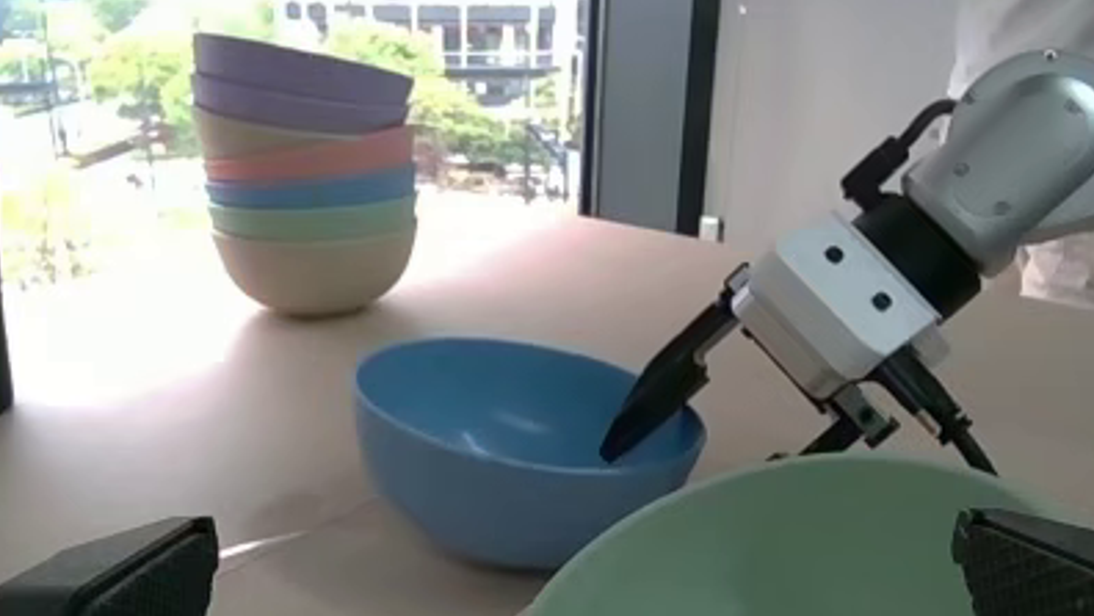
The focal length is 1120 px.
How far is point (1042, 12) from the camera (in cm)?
92.9
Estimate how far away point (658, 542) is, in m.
0.291
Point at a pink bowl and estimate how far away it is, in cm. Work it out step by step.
Position in the image: (388, 147)
Edge pixels: (208, 179), (412, 145)
Apparent span = √((412 − 208)² + (179 − 145)²) = 207 px
Real span ≈ 11.8 cm
Distance = focal length × real span / apparent span = 1120 × 11.8 / 207 = 63.8 cm
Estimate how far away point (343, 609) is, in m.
0.378
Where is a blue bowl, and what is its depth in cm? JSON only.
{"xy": [509, 437], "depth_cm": 45.7}
